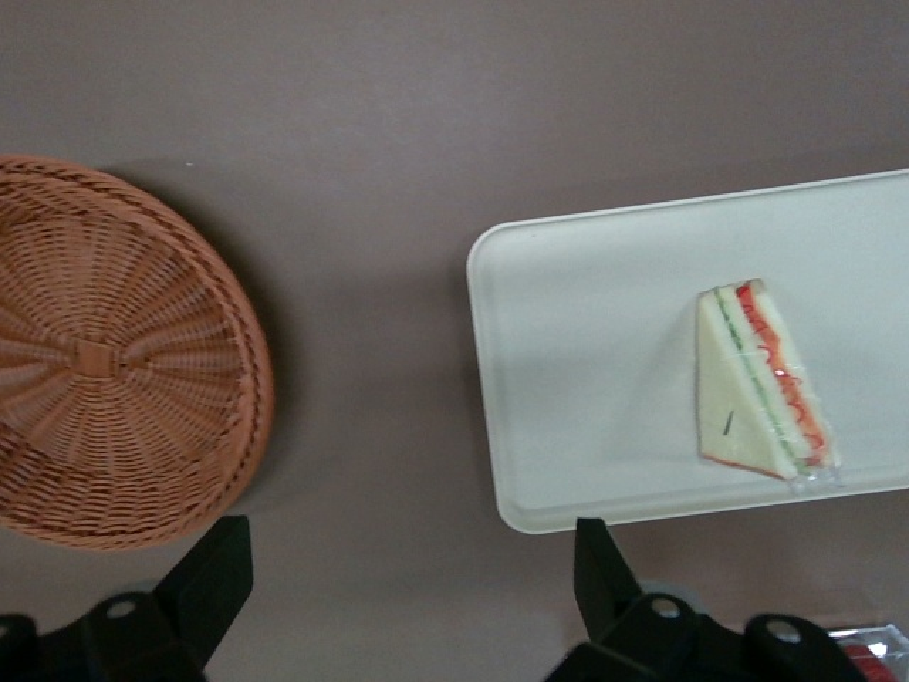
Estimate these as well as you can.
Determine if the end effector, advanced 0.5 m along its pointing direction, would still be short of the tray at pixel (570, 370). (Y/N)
N
